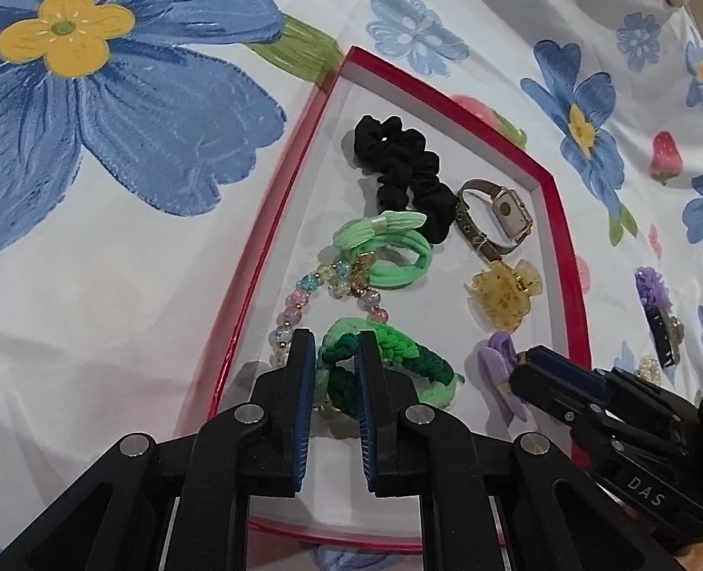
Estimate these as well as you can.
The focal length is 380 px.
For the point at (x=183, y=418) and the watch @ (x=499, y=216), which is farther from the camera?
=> watch @ (x=499, y=216)
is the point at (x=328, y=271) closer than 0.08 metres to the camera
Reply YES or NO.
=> NO
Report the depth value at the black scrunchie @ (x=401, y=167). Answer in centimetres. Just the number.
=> 20.4
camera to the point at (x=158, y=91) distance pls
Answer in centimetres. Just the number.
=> 15.0
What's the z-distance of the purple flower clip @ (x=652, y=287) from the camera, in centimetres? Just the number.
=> 40.3
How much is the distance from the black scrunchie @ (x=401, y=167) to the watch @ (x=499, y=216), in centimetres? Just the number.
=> 10.5
